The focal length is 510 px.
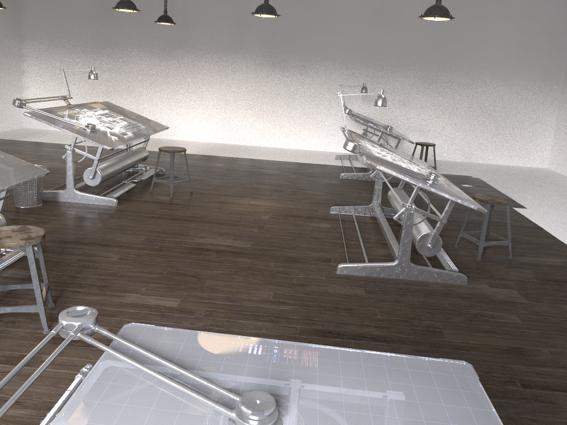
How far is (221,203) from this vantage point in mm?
5664

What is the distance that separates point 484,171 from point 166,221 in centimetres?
630

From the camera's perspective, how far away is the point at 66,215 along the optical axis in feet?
15.9

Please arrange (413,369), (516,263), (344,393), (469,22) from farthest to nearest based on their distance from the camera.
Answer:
(469,22), (516,263), (413,369), (344,393)

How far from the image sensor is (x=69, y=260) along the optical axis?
3.80 metres

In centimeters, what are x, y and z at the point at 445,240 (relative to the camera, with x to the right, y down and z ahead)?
(156, 27, 494)

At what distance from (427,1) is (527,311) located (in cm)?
735

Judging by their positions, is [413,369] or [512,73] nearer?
[413,369]

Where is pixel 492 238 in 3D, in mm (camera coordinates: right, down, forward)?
(2079, 254, 5115)

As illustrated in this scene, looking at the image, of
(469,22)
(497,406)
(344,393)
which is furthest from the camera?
(469,22)

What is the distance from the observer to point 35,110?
503 cm

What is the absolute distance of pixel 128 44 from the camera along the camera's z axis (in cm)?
972

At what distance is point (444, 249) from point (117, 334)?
3.84 m

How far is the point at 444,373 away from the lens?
4.24 ft

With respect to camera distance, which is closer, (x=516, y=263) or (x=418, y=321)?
(x=418, y=321)

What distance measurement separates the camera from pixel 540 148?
32.2ft

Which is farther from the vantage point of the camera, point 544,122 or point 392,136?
point 544,122

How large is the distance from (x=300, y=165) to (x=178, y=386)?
7303mm

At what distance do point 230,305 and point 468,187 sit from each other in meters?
5.32

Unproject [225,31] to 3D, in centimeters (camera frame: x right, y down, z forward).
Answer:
(-111, -344, 955)

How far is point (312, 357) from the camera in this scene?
1.30m

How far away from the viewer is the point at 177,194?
5924 mm

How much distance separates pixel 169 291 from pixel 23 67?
8.56 m
